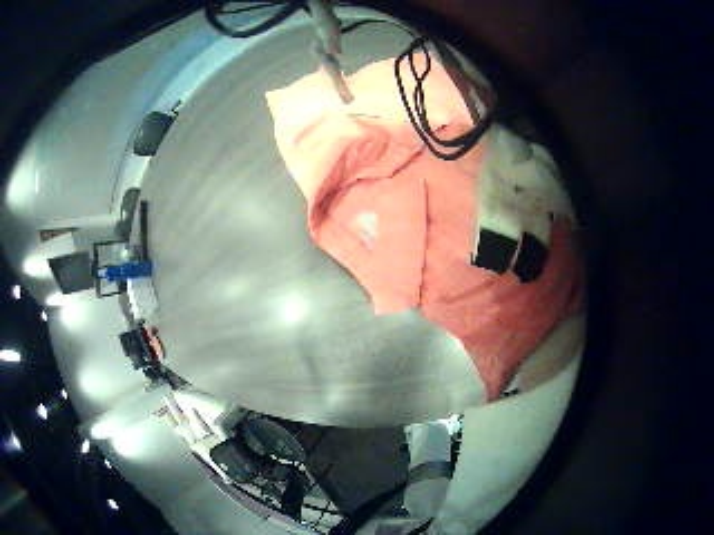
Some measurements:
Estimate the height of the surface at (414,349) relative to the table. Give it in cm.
0.0

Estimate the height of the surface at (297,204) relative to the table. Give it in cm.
0.0

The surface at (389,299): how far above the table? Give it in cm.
2.1

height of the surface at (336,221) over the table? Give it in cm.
1.5

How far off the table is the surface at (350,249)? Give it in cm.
1.9

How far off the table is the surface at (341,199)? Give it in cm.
1.6

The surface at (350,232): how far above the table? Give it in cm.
1.5

